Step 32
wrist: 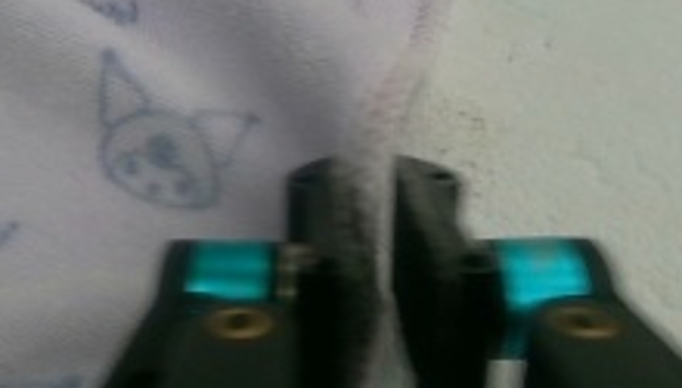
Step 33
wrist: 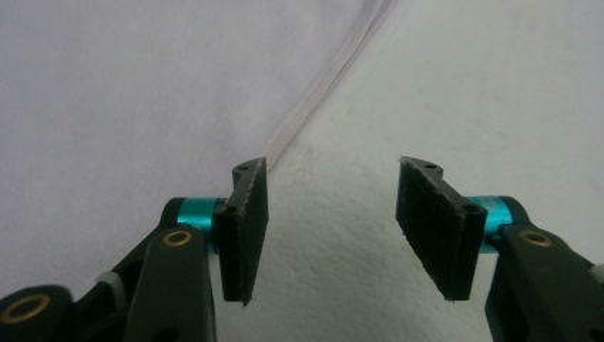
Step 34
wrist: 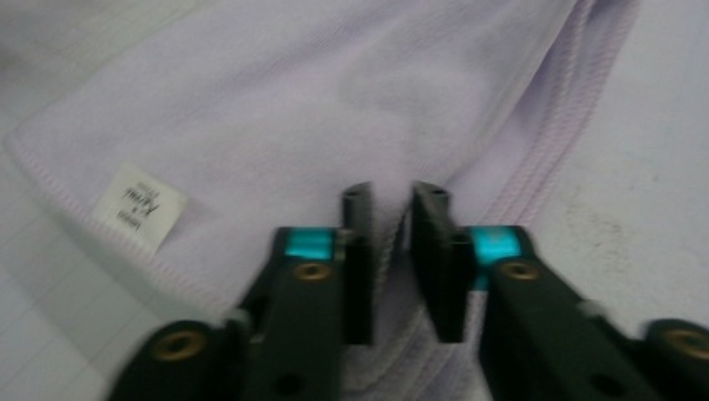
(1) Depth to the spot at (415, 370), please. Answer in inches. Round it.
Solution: About 4 inches
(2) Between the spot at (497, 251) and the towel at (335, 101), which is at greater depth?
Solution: The towel at (335, 101)
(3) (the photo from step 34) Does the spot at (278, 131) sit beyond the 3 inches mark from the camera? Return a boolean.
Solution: True
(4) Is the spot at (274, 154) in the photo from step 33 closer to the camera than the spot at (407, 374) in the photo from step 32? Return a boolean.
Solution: False
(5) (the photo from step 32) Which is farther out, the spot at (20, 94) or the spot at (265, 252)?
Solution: The spot at (20, 94)
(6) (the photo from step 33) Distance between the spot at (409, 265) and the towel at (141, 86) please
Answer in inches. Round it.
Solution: About 6 inches
